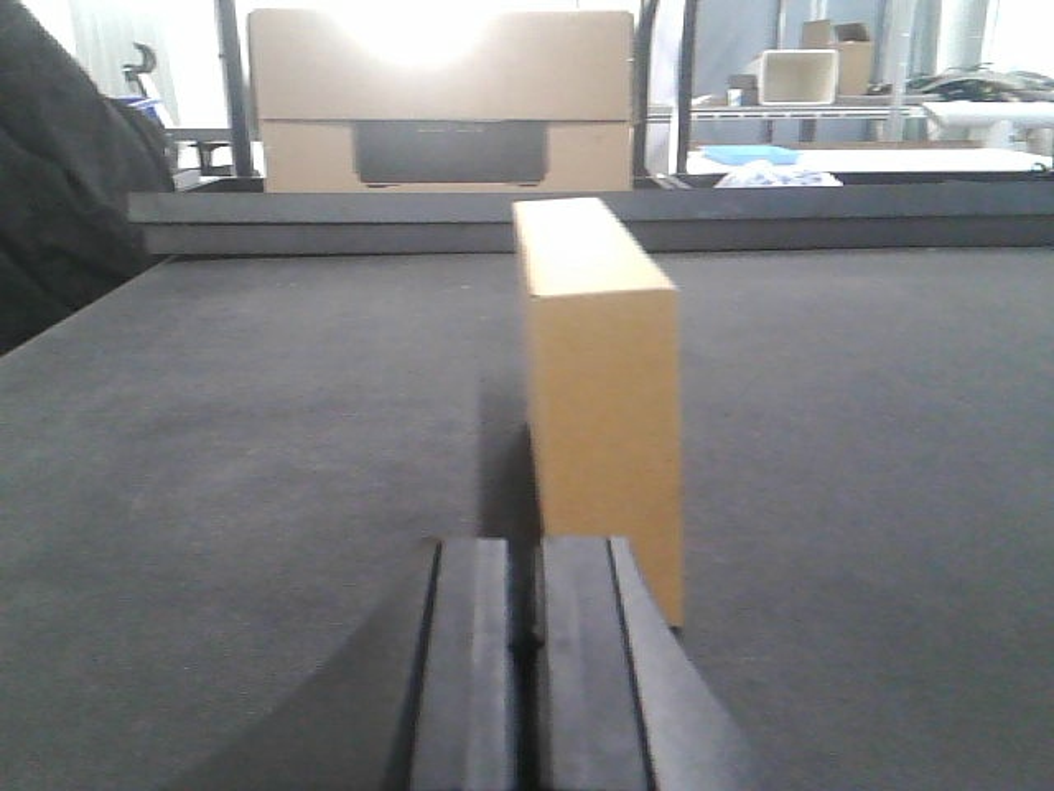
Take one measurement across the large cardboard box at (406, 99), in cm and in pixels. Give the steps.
Actual span ≈ 45.9 cm
Endpoints: (256, 99), (631, 99)
Span in the image = 631 − 256 = 375 px
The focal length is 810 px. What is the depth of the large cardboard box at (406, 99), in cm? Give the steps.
Depth = focal length × actual span ÷ span in the image = 810 × 45.9 ÷ 375 = 99.1 cm
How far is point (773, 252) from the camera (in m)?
1.036
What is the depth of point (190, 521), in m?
0.431
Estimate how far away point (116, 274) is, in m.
1.123
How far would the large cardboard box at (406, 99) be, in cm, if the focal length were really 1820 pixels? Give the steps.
Depth = focal length × actual span ÷ span in the image = 1820 × 45.9 ÷ 375 = 222.8 cm
